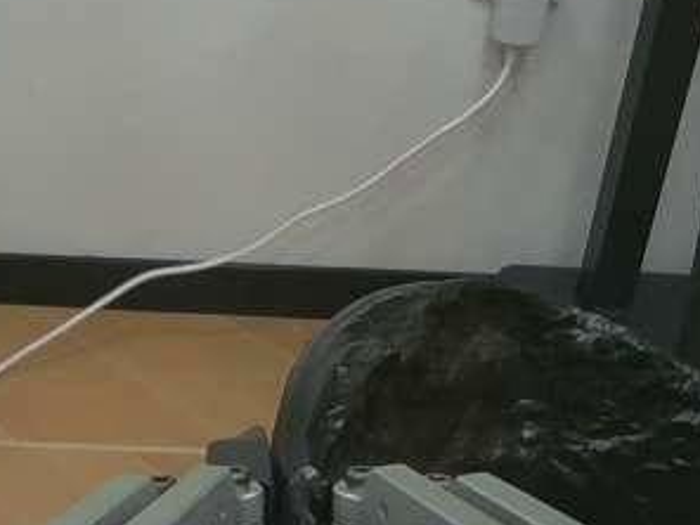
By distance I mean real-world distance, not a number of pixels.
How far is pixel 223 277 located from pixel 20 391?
244 mm

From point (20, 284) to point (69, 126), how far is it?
18.5 cm

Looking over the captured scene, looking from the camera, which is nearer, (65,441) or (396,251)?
(65,441)

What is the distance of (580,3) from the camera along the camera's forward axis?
2.916ft

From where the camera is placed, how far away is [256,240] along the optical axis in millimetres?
940

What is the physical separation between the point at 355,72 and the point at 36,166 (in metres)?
0.330

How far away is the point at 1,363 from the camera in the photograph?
0.864 meters

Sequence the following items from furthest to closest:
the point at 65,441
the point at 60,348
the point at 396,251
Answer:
1. the point at 396,251
2. the point at 60,348
3. the point at 65,441

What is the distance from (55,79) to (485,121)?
1.382 feet

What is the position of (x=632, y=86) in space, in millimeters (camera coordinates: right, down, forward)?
(237, -150, 816)

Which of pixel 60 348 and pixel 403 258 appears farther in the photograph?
pixel 403 258

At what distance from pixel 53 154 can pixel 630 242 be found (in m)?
0.553

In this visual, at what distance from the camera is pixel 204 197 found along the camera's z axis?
3.076ft

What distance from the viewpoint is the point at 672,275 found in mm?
987

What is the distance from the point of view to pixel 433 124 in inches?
36.55

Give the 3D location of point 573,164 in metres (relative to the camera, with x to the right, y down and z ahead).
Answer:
(0.222, -0.099, 0.964)

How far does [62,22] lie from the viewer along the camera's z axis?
33.10 inches

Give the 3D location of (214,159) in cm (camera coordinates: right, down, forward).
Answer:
(-13.6, -10.3, 92.0)

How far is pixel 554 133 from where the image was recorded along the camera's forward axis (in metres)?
0.947

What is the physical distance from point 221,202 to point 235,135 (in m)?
0.073

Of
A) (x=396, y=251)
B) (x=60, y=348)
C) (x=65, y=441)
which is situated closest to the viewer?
(x=65, y=441)

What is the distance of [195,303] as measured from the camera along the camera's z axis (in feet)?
3.220

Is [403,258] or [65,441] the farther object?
[403,258]
